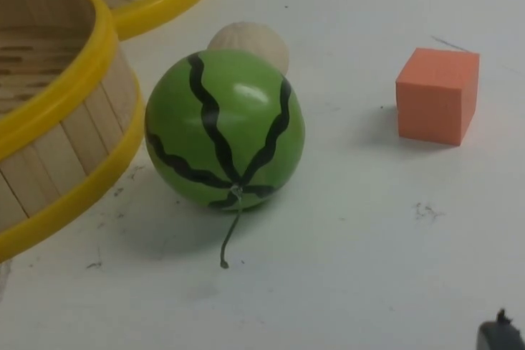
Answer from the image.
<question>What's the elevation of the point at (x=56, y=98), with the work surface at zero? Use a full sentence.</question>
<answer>The point at (x=56, y=98) is 6 centimetres above the work surface.</answer>
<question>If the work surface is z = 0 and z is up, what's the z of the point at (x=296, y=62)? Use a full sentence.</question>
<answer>Measured up from the work surface, the point at (x=296, y=62) is at 0 centimetres.</answer>
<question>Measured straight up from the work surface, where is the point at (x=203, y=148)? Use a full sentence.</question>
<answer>Relative to the work surface, the height of the point at (x=203, y=148) is 5 centimetres.</answer>
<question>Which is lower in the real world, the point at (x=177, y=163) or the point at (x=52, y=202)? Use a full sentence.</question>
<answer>Of the point at (x=177, y=163) and the point at (x=52, y=202), the point at (x=52, y=202) is lower.</answer>
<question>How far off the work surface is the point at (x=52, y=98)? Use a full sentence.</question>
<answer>Measured up from the work surface, the point at (x=52, y=98) is at 6 centimetres.</answer>
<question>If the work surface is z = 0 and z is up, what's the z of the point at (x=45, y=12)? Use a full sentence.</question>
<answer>Relative to the work surface, the height of the point at (x=45, y=12) is 4 centimetres.</answer>
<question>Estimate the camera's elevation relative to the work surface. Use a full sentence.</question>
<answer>The lens's height over the work surface is 21 centimetres.</answer>
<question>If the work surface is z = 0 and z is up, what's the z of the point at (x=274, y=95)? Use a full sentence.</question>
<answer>Relative to the work surface, the height of the point at (x=274, y=95) is 6 centimetres.</answer>
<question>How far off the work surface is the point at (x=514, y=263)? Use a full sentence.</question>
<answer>Measured up from the work surface, the point at (x=514, y=263) is at 0 centimetres.</answer>
